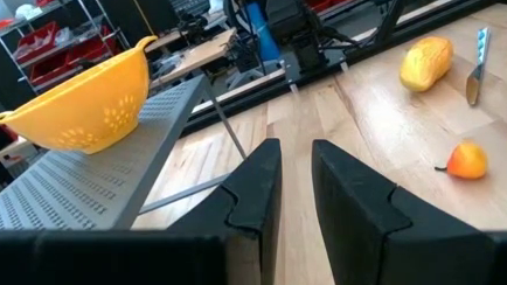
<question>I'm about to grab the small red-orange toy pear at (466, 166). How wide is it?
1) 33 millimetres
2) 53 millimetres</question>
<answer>1)</answer>
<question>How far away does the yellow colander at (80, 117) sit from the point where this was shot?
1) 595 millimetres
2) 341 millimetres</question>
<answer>2)</answer>
